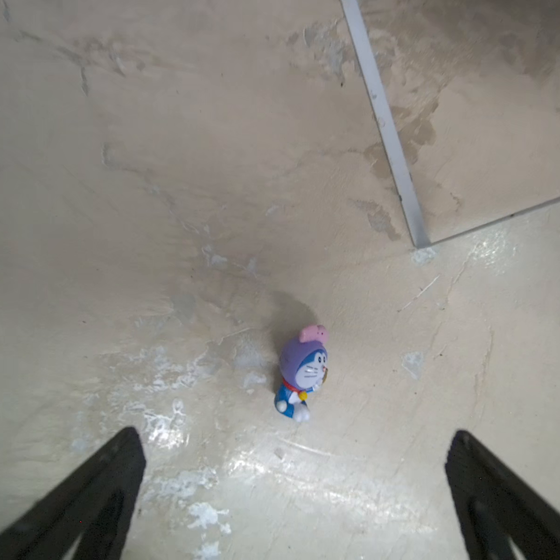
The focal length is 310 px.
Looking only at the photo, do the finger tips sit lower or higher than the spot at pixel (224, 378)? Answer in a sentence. The finger tips are lower in the photo.
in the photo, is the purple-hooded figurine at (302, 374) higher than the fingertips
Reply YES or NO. YES.
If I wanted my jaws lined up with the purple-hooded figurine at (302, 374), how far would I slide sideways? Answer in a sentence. That's 3 mm to the right.
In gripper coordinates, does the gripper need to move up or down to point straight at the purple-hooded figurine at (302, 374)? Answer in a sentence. You'd move down.
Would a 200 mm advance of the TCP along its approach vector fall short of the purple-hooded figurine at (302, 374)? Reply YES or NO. NO
